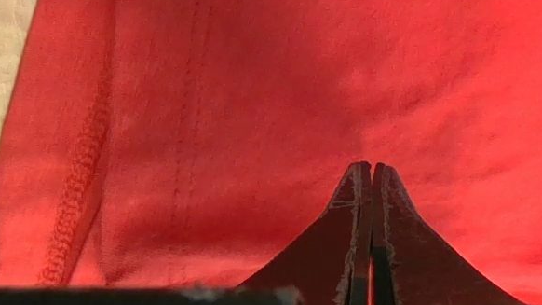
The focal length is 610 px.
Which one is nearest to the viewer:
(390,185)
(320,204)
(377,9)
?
(390,185)

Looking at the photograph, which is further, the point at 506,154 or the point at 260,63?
the point at 506,154

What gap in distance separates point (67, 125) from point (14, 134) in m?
0.012

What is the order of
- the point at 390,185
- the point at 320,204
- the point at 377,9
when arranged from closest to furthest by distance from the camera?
the point at 390,185 < the point at 377,9 < the point at 320,204

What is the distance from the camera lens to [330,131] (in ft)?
0.548

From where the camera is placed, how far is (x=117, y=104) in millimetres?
155

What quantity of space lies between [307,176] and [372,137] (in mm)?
21

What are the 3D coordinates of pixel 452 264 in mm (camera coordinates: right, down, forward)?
(26, 16, 86)

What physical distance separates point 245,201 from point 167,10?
55 millimetres

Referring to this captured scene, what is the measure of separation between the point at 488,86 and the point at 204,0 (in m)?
0.082

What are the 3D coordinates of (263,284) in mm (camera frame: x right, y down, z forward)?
(-1, 17, 81)

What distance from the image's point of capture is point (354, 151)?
0.559 ft

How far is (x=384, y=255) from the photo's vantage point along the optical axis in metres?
0.090

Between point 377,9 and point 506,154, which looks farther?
point 506,154

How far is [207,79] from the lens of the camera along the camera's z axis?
0.509ft

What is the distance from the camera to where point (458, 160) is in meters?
0.176

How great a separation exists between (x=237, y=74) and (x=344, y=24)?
0.030 m

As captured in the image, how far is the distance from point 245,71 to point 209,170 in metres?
0.028

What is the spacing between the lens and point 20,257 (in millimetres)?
174

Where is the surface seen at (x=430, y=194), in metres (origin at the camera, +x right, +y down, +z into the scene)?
(0.048, 0.013, 0.180)

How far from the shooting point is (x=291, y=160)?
0.168 m

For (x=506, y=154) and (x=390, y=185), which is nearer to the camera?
(x=390, y=185)

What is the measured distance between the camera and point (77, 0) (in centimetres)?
14.3
